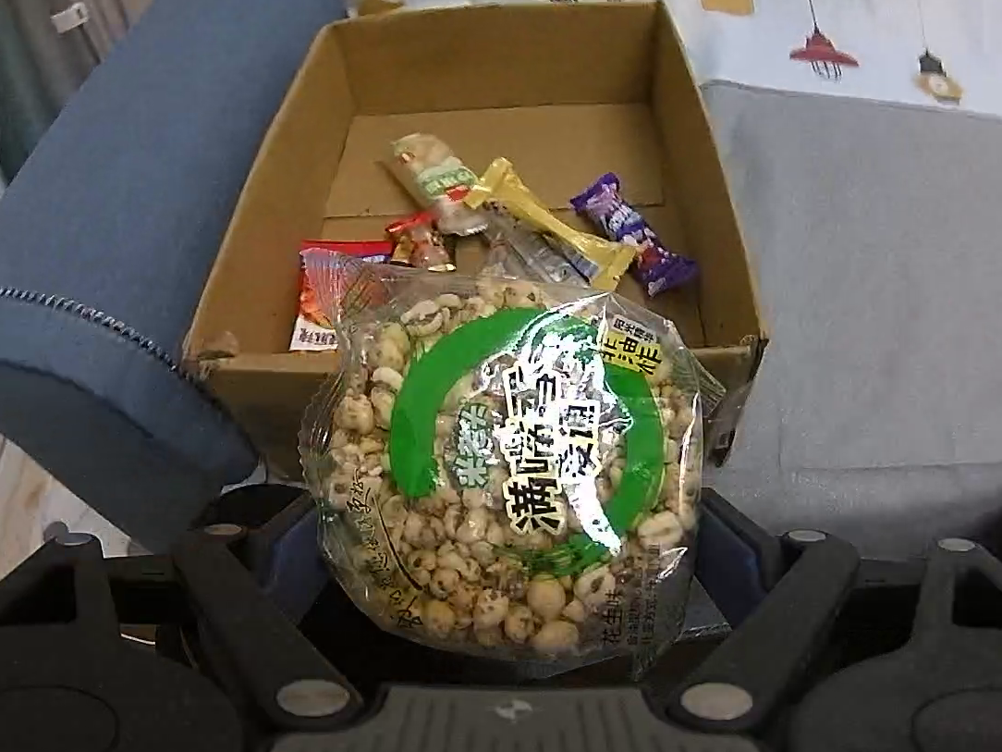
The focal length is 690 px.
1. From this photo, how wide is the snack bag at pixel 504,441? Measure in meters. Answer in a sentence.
Measured across, the snack bag at pixel 504,441 comes to 0.079 meters.
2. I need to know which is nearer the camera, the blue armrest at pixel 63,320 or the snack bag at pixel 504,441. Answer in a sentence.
Comparing the blue armrest at pixel 63,320 and the snack bag at pixel 504,441, the smaller distance from the camera belongs to the snack bag.
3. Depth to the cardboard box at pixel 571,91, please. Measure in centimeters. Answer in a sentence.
Looking through the camera, the cardboard box at pixel 571,91 is about 56.7 centimeters away.
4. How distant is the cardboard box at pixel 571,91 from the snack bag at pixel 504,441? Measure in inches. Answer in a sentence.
A string stretched from the snack bag at pixel 504,441 to the cardboard box at pixel 571,91 would measure 19.6 inches.
